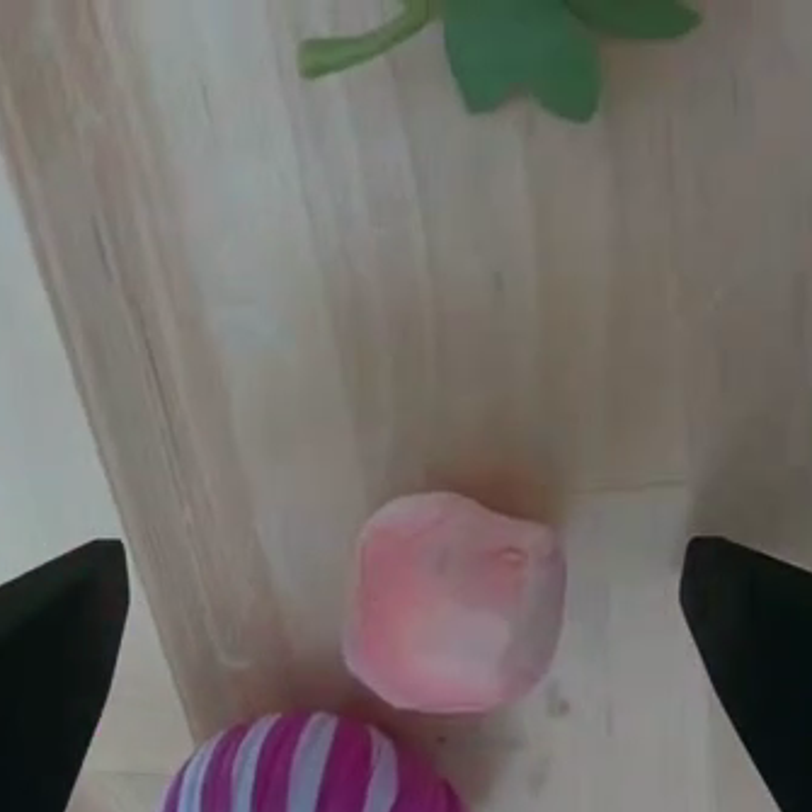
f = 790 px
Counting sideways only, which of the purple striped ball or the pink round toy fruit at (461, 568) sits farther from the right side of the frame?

the purple striped ball

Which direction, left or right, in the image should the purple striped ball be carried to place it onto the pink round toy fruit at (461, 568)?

right

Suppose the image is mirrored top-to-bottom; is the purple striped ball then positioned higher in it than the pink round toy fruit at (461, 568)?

yes

